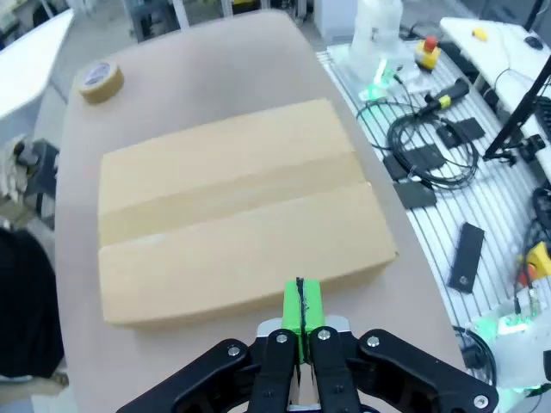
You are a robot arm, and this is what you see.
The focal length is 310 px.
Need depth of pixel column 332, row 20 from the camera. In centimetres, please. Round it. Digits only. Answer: 188
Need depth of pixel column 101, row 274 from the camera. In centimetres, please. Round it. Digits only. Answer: 34
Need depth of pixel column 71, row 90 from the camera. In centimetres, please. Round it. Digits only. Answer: 64
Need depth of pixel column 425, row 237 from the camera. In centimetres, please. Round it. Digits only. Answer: 60
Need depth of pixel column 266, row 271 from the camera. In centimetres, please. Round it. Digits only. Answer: 34
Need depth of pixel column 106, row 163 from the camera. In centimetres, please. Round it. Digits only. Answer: 41
